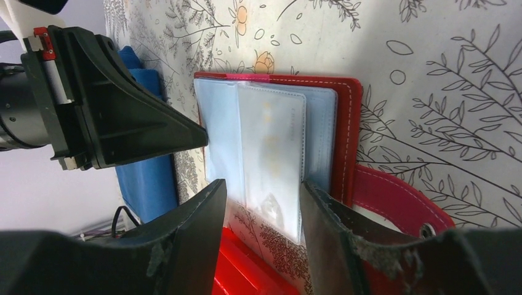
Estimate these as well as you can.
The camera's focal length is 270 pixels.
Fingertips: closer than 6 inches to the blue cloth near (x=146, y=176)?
No

